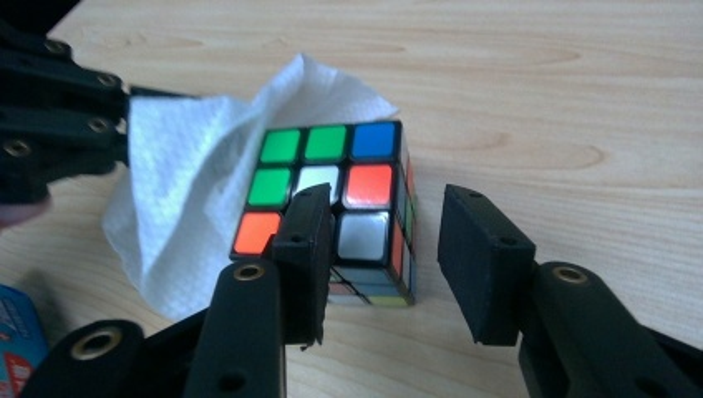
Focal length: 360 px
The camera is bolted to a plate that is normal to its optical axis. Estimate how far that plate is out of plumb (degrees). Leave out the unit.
57
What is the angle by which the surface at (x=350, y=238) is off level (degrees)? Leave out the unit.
7
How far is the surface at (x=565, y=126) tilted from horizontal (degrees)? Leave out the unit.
0
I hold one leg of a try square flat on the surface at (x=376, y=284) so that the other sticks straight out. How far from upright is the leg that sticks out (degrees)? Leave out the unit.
89
